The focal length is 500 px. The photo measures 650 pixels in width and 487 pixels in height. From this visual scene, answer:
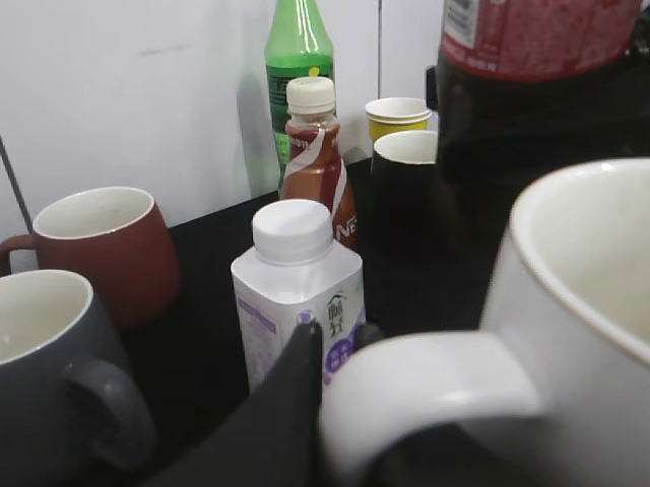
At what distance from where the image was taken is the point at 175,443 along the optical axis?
0.267 metres

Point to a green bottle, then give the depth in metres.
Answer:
(298, 61), 0.417 metres

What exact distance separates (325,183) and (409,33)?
13.57 inches

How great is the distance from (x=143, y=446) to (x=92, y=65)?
0.302 m

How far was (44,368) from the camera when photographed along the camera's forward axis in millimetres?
225

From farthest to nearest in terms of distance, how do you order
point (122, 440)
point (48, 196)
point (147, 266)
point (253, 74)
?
point (253, 74)
point (48, 196)
point (147, 266)
point (122, 440)

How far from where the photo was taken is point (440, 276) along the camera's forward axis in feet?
1.276

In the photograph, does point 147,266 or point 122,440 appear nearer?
point 122,440

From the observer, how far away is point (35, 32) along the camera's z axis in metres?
0.370

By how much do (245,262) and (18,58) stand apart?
0.258 m

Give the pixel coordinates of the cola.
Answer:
(528,101)

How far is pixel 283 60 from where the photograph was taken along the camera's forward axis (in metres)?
0.418

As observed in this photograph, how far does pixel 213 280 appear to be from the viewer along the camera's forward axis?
1.308 feet

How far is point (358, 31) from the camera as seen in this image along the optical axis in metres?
0.550

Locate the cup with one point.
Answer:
(579, 294)

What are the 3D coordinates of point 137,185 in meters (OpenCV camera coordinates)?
(-0.169, -0.038, 0.453)

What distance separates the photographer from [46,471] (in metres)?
0.240

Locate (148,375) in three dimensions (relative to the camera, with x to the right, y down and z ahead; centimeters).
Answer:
(-10.9, 9.2, 31.1)

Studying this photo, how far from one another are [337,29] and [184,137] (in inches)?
7.97

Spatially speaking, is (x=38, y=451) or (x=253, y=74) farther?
(x=253, y=74)

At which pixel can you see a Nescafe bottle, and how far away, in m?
(315, 162), 0.332 m

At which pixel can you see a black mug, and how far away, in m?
(407, 193), 0.401 m
